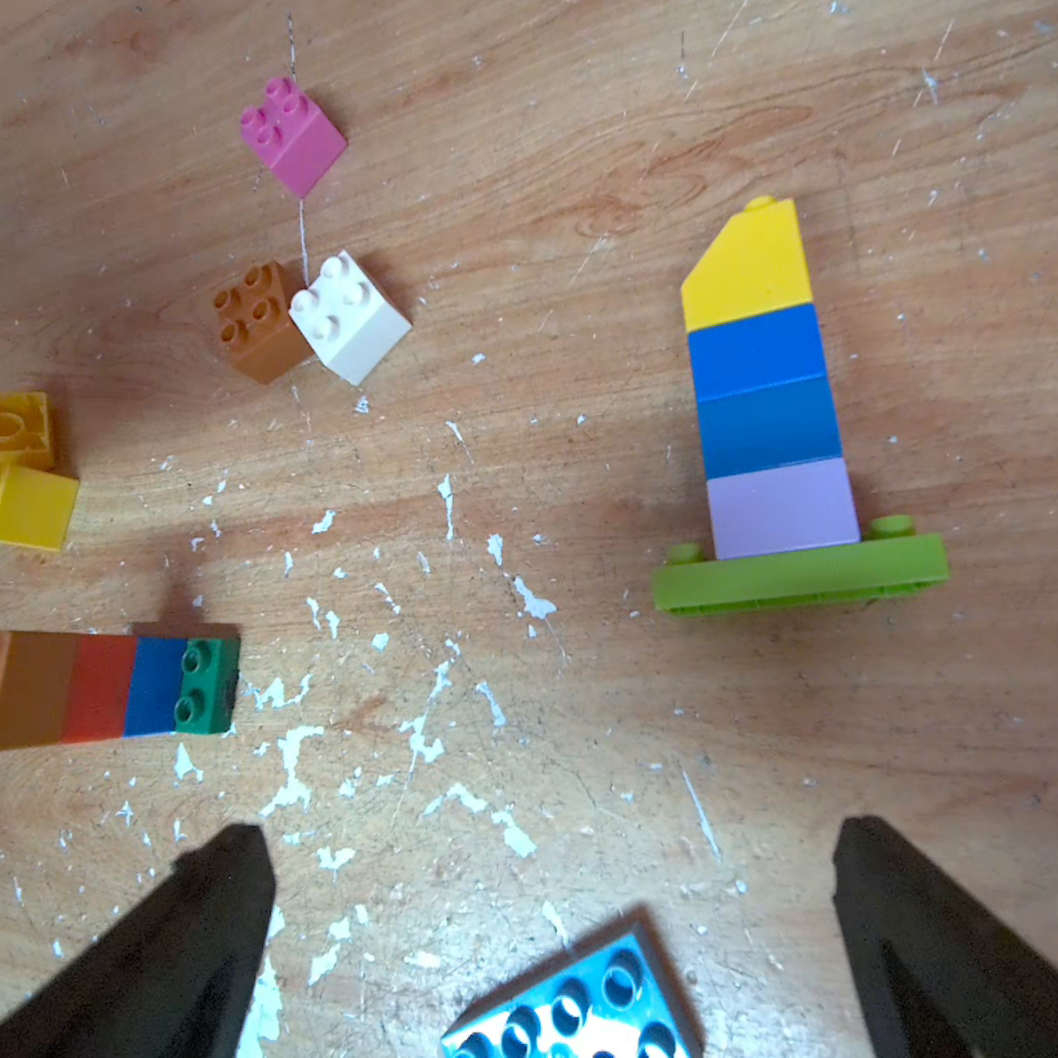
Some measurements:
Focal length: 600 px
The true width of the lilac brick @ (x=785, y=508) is 1.9 centimeters.
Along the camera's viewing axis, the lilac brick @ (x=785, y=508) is 14.3 centimeters out.
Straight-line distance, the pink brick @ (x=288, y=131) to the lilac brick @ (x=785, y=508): 25.0 centimeters.
